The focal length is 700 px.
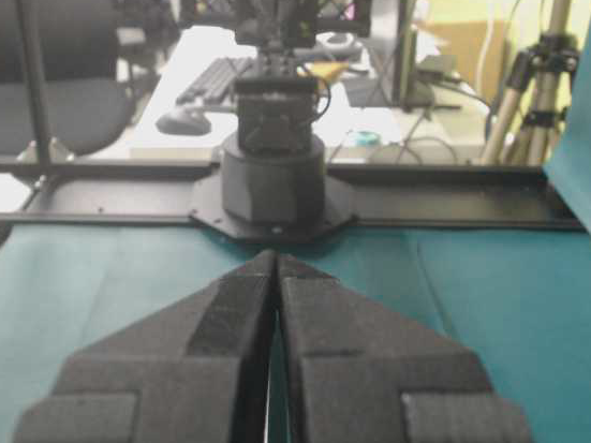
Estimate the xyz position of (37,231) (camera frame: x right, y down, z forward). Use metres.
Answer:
(-0.257, 0.010, 0.687)

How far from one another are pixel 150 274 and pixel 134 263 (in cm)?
2.6

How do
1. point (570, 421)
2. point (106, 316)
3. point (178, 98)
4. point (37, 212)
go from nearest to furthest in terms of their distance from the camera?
1. point (570, 421)
2. point (106, 316)
3. point (37, 212)
4. point (178, 98)

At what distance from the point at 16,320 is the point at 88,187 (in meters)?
0.258

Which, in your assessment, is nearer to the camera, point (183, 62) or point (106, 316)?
point (106, 316)

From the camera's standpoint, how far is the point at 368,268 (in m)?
0.630

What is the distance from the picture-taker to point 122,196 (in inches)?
30.14

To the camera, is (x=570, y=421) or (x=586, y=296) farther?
(x=586, y=296)

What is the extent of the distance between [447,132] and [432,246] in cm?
74.4

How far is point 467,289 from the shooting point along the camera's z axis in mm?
604

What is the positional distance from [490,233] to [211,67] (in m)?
0.898

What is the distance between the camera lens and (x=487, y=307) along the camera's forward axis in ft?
1.904

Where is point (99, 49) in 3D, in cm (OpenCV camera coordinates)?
(-50.5, -44.2, 179.0)

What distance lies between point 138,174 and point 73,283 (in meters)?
0.239

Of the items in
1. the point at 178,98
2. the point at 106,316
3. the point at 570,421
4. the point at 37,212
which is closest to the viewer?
the point at 570,421

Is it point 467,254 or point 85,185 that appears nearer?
point 467,254

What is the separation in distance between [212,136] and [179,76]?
1.030ft

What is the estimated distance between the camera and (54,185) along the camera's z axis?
79.0 centimetres

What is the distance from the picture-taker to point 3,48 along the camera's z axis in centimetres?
177.2

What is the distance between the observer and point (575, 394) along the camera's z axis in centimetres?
49.0

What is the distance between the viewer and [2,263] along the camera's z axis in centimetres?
63.4

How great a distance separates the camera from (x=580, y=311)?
57.8cm

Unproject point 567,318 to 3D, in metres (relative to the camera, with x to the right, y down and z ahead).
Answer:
(0.221, 0.078, 0.570)
